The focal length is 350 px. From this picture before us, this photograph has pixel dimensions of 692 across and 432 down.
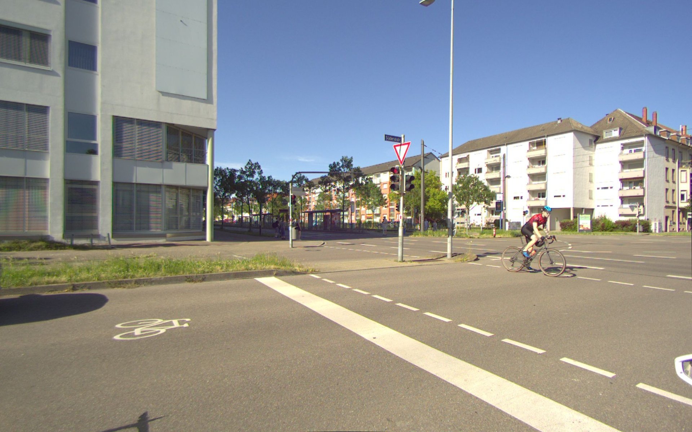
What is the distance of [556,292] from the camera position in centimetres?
705

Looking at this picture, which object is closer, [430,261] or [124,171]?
[430,261]

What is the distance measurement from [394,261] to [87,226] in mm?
17367

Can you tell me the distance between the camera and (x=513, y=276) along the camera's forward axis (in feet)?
28.6

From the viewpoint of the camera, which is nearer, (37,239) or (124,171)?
(37,239)

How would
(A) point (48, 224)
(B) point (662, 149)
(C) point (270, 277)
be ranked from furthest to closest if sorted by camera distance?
(B) point (662, 149) → (A) point (48, 224) → (C) point (270, 277)

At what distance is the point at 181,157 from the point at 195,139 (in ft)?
9.42

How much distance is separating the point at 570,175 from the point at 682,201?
16.1 metres

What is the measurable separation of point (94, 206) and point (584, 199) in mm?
63957

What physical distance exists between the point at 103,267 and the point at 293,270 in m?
4.12

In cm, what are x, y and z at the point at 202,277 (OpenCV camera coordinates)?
(-327, 125, 792)

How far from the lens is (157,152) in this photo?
68.0 feet

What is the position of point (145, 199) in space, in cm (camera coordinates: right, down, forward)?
(-1188, -107, 2069)

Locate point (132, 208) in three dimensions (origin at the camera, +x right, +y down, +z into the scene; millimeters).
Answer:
(-12277, -572, 20178)

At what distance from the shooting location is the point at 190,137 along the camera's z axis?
76.4 feet

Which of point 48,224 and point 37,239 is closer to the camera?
point 37,239

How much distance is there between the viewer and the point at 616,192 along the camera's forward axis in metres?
54.7

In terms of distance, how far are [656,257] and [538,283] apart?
27.9ft

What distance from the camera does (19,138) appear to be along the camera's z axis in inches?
706

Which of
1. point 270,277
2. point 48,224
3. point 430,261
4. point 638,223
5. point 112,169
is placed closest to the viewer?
point 270,277

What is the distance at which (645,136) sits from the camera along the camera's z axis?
173 ft

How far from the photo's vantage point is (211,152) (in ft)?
73.0

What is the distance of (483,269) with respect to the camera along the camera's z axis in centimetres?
1004
